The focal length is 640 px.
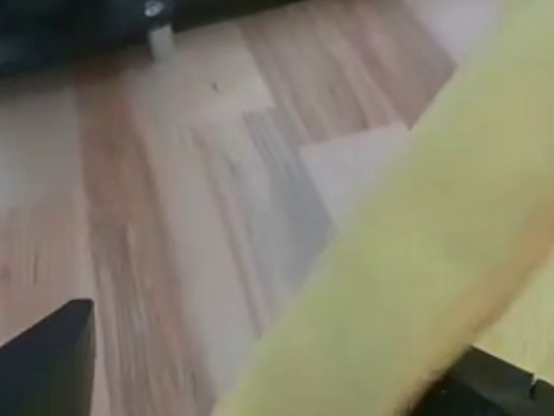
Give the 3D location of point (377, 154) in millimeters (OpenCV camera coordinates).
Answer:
(37, -21, 258)

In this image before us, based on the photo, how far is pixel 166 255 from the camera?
0.748 feet

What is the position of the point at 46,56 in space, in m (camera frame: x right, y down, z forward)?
(-0.107, -0.071, 0.285)

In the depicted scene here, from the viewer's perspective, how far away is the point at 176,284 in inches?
8.62

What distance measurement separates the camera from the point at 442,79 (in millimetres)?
287

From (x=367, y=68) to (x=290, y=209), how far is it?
0.300ft

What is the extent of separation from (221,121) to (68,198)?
0.243 ft

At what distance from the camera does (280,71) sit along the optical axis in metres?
0.299

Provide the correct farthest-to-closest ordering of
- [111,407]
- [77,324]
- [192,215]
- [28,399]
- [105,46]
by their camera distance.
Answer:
[105,46] → [192,215] → [111,407] → [77,324] → [28,399]

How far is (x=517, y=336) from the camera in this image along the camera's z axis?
0.199 m

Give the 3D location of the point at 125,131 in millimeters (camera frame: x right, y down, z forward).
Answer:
(-67, -34, 276)

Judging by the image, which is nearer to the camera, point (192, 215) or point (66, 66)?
point (192, 215)

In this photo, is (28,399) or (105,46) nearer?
(28,399)

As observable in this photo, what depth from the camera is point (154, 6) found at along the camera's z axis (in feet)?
0.977

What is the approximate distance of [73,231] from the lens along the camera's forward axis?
0.237 metres

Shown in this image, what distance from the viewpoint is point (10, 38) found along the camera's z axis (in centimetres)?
29.0

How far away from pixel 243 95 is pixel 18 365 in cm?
22.7

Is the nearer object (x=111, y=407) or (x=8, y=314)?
(x=111, y=407)

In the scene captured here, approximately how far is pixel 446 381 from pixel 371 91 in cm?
21.7

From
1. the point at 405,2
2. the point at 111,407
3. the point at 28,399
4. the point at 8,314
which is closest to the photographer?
the point at 28,399

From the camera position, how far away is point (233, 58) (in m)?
0.309

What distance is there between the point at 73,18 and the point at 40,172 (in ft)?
0.276
